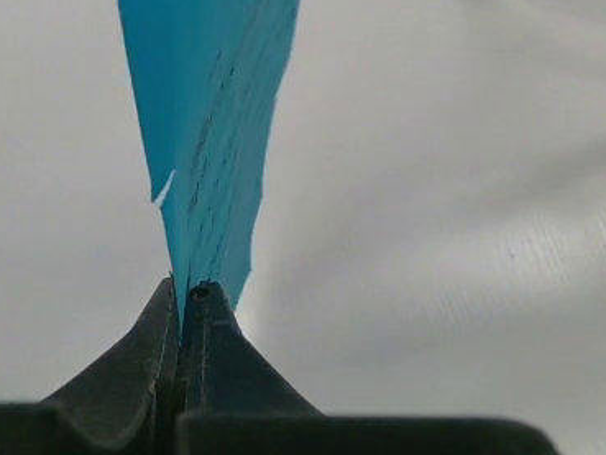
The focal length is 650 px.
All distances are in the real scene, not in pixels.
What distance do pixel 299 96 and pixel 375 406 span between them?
0.239 m

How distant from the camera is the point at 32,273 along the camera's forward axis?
46.7 cm

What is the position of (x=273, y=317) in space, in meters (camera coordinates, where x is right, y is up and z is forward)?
(-0.022, -0.065, 0.464)

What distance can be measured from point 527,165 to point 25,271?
0.385 metres

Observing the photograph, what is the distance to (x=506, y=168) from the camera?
497 millimetres

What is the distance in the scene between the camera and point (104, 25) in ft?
1.714

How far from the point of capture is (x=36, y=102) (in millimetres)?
503

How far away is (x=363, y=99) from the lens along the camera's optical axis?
509 millimetres

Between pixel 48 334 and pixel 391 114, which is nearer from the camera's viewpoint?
pixel 48 334

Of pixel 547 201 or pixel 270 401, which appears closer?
pixel 270 401

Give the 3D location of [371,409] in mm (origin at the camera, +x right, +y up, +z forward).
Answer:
(46, -124, 450)

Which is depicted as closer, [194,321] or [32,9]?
[194,321]

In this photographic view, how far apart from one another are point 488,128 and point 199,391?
46.0 centimetres

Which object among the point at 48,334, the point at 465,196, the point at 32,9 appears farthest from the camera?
the point at 32,9

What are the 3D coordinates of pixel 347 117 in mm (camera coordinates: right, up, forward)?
(33, 85, 505)

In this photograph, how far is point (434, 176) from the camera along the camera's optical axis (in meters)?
0.494

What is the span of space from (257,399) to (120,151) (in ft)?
1.457

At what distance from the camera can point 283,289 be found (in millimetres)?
469

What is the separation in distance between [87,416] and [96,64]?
491 millimetres

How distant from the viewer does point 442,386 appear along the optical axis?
1.494 feet

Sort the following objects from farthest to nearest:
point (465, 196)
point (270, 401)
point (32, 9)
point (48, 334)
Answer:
point (32, 9) → point (465, 196) → point (48, 334) → point (270, 401)

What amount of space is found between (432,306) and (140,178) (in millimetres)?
237

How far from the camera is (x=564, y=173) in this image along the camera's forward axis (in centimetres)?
49.7
